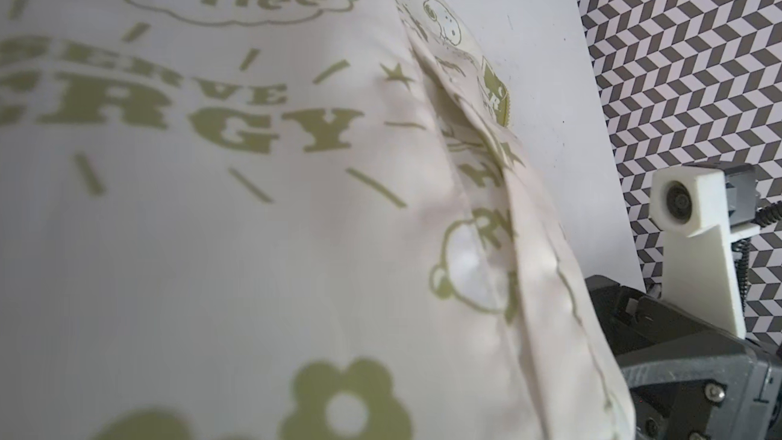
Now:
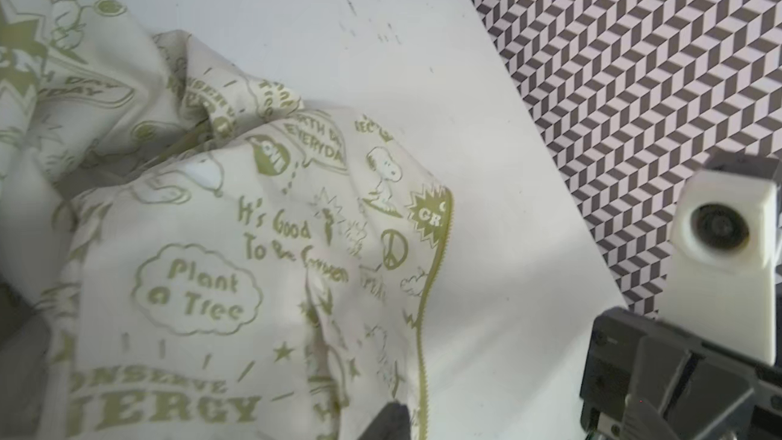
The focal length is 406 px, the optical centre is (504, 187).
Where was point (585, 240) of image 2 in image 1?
[614, 187]
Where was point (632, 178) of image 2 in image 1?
[678, 134]
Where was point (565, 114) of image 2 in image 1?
[621, 48]
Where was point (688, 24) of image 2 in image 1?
out of view
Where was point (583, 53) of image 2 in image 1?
out of view
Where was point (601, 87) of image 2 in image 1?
[672, 25]
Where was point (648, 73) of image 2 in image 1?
[731, 20]
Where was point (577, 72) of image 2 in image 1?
[649, 1]
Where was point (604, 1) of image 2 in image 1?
out of view
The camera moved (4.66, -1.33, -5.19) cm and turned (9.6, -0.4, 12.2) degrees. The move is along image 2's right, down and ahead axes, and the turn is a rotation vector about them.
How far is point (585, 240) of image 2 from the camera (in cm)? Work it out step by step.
Match in image 1: (614, 187)
Lens distortion: small
Without the rotation = (614, 187) rotated by (-9.6, 0.4, -12.2) degrees = (623, 231)
Shift in x = 623 − 585 = 38 px
Pixels from centre = 623 − 504 = 119 px
Depth = (focal length × move right − pixels from centre × move ahead) ÷ shift = (406 × 4.66 − 119 × (-5.19)) ÷ 38 = (1891.96 − (-617.61)) ÷ 38 = 2509.57 ÷ 38 = 66.0 cm
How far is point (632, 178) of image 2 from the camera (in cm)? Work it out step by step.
Match in image 1: (678, 134)
Lens distortion: small
Without the rotation = (678, 134) rotated by (-9.6, 0.4, -12.2) degrees = (671, 166)
Shift in x = 671 − 632 = 39 px
Pixels from centre = 671 − 504 = 167 px
Depth = (focal length × move right − pixels from centre × move ahead) ÷ shift = (406 × 4.66 − 167 × (-5.19)) ÷ 39 = (1891.96 − (-866.73)) ÷ 39 = 2758.69 ÷ 39 = 70.7 cm
